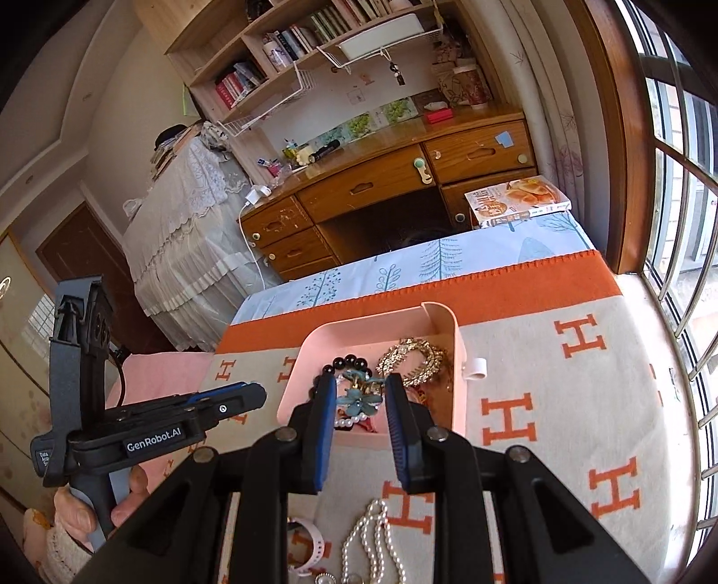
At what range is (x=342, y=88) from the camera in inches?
39.32

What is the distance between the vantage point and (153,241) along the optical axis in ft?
4.537

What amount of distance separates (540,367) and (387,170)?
0.778 metres

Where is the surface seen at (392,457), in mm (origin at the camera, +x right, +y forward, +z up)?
(29, 221, -132)

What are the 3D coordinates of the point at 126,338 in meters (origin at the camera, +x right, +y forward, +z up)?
(-2.648, 2.272, -0.325)

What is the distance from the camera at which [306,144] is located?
1254 mm

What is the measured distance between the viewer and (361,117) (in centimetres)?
110.9

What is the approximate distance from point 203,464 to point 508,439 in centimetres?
21.4

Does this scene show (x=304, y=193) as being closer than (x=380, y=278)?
No

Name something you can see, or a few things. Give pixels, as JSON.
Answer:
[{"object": "pearl necklace", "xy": [373, 539]}, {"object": "pale band", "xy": [310, 548]}]

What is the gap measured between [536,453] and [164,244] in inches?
72.06

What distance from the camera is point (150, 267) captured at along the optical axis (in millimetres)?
1487

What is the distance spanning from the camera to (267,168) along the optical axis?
4.047 ft

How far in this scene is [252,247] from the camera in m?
1.247

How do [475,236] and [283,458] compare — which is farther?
[475,236]

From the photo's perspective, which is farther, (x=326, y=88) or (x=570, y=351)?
(x=326, y=88)

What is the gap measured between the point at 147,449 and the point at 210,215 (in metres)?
1.326

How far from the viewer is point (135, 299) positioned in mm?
2425
